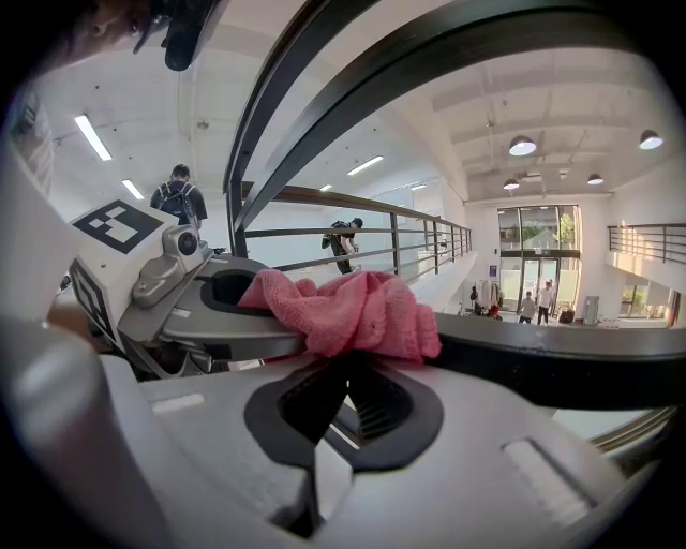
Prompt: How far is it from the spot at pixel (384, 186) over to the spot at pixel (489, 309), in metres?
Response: 6.01 meters

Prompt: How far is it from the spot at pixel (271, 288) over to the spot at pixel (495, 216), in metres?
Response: 7.44 meters

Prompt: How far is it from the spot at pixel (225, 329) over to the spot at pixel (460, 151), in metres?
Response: 5.71 meters

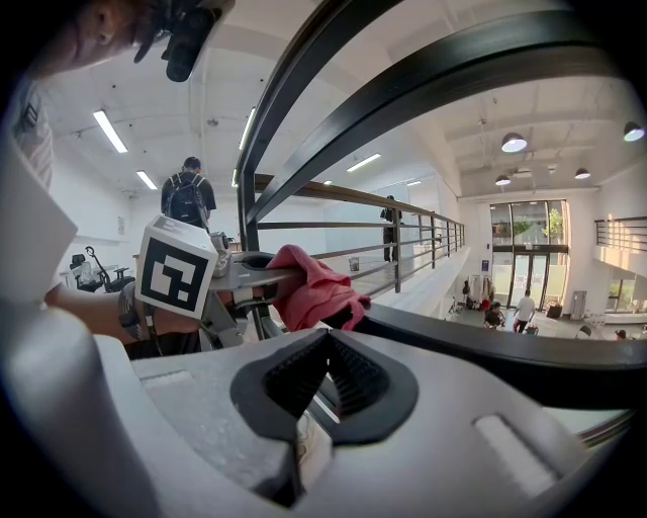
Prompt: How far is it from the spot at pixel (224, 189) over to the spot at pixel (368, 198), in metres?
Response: 5.91 meters

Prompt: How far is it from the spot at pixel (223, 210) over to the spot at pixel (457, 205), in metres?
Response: 8.78 meters

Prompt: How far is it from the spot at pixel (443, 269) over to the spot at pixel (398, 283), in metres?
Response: 1.45 meters

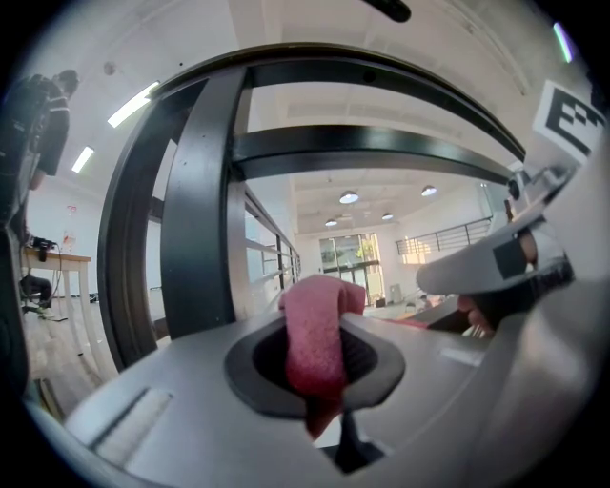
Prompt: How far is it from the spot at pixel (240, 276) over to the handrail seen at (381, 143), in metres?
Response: 0.17 meters

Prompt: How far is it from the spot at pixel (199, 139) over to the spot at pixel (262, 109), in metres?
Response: 1.55 meters

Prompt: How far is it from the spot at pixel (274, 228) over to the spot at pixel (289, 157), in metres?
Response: 1.04 meters

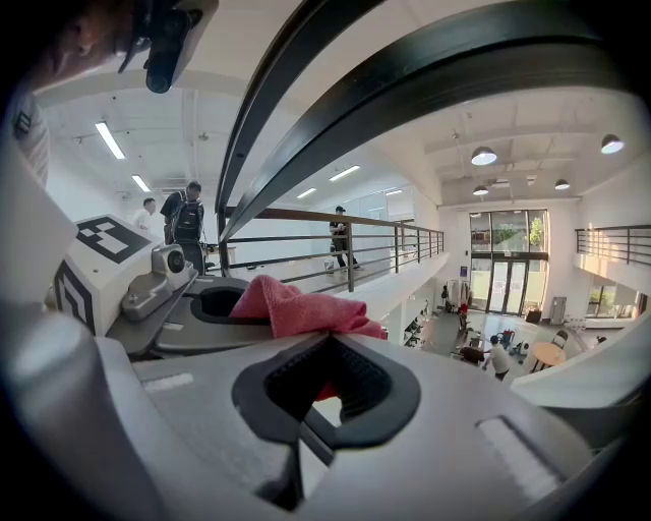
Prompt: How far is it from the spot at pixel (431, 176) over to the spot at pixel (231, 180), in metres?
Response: 5.87 meters

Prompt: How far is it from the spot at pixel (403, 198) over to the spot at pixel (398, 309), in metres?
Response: 3.55 meters

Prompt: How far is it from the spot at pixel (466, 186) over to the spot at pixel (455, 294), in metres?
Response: 4.40 meters

